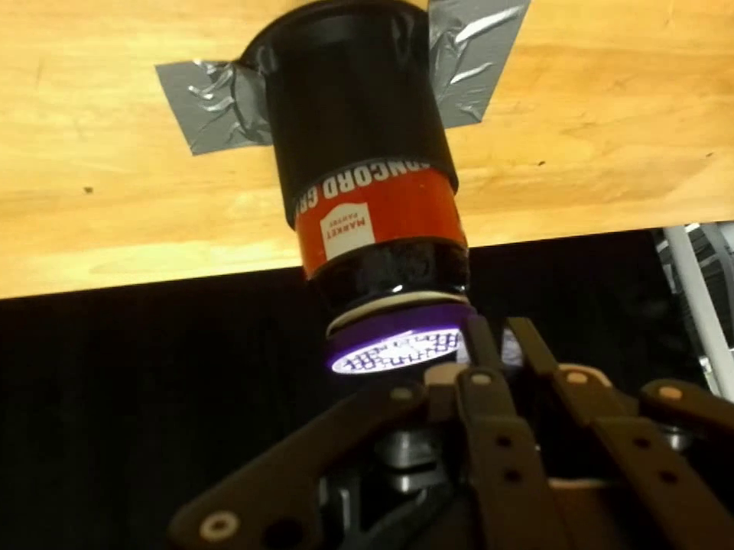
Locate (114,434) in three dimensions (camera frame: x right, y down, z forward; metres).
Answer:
(-0.282, 0.179, 0.642)

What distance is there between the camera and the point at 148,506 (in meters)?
0.62

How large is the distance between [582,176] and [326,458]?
1.337 ft

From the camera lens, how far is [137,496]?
62.2 cm

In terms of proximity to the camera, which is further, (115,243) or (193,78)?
(115,243)

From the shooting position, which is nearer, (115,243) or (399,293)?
(399,293)

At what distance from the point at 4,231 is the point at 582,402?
354mm

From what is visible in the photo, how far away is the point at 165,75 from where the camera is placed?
25.2cm

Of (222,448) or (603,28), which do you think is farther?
(222,448)

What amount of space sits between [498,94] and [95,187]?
234 mm

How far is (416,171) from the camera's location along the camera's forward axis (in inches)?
8.92

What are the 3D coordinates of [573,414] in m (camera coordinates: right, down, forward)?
(0.042, 0.029, 0.112)

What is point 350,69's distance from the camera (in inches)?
9.27

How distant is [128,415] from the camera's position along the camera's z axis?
654 mm

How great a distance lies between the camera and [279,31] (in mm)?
235

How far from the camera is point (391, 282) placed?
21.1cm

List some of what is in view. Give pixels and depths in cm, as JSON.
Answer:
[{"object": "purple lid", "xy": [398, 339], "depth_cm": 20.8}]

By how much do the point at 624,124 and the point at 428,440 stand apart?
339 mm
